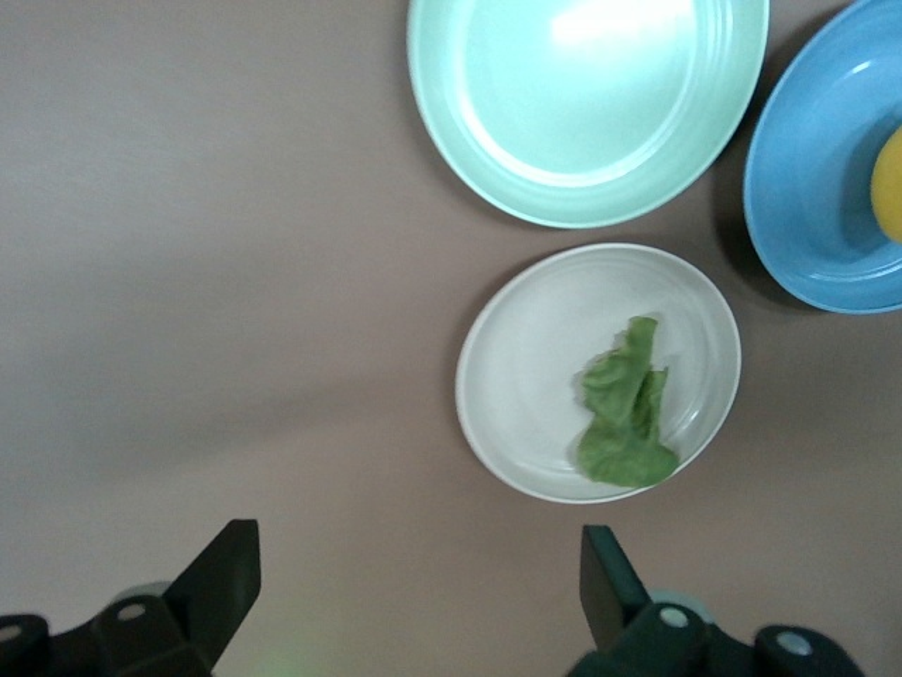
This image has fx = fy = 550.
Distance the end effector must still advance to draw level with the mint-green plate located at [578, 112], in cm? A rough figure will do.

18

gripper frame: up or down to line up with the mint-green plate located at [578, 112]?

up

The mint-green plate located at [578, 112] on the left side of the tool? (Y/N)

N.

